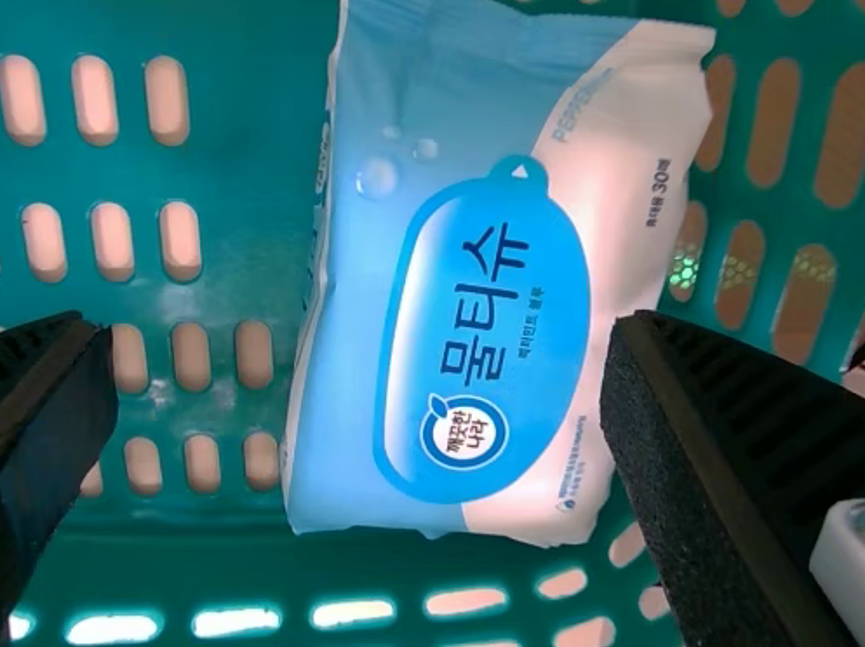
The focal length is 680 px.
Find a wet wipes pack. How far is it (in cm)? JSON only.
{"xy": [507, 152], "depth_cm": 13.8}
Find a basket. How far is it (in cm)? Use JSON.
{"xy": [13, 86], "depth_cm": 16.9}
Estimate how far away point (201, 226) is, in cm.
18.5
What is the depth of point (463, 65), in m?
0.145
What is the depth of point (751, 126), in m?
0.144
